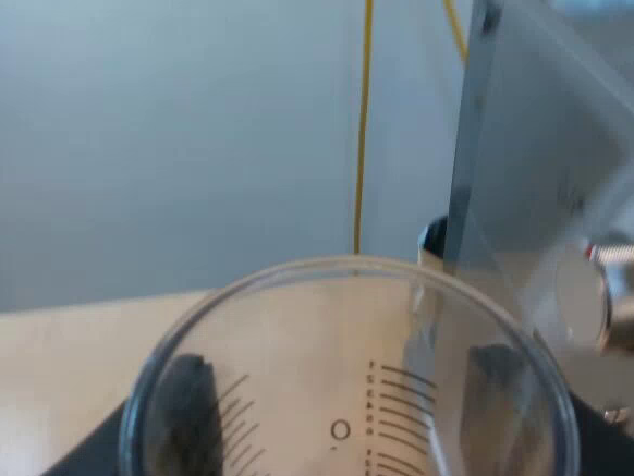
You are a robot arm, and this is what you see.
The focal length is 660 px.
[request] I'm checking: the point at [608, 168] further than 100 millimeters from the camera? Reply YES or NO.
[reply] YES
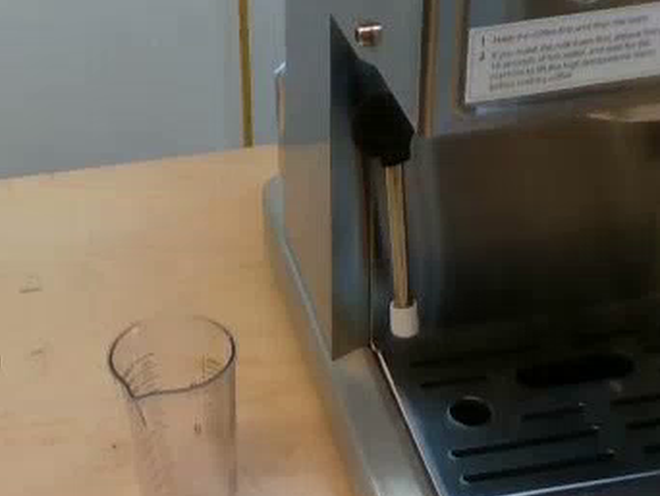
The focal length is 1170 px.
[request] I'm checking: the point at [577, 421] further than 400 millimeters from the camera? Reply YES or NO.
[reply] YES
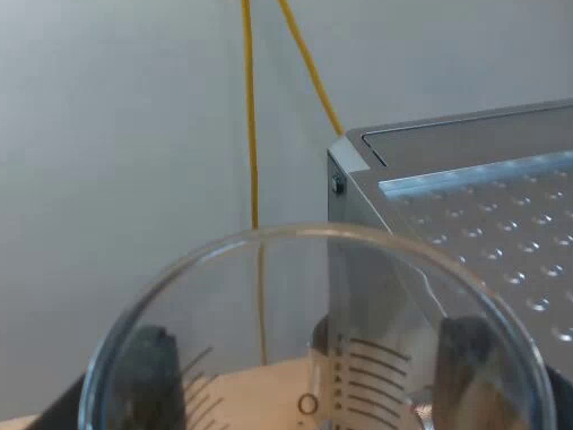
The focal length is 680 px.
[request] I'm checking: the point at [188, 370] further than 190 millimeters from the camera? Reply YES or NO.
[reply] NO
